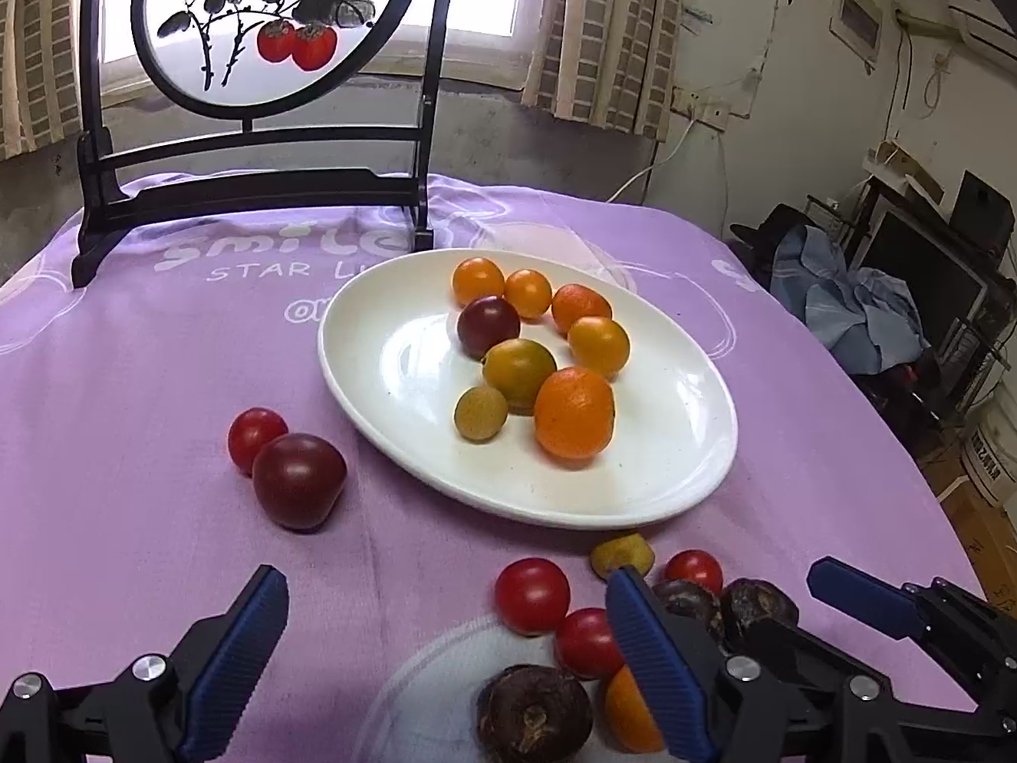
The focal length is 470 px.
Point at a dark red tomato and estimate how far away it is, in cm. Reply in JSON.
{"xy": [531, 589], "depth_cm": 17.0}
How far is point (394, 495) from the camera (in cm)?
22.1
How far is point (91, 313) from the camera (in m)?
0.289
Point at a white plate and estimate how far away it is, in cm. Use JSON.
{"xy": [395, 364], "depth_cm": 27.8}
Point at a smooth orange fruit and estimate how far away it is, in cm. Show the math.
Location: (574, 406)
Edges: (574, 367), (574, 459)
Size in pixels = 459 - 367 = 92 px
Physical size ≈ 4.5 cm
Distance from the camera = focal length * physical size / size in pixels = 470 * 4.5 / 92 = 23.0 cm
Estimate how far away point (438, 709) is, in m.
0.158
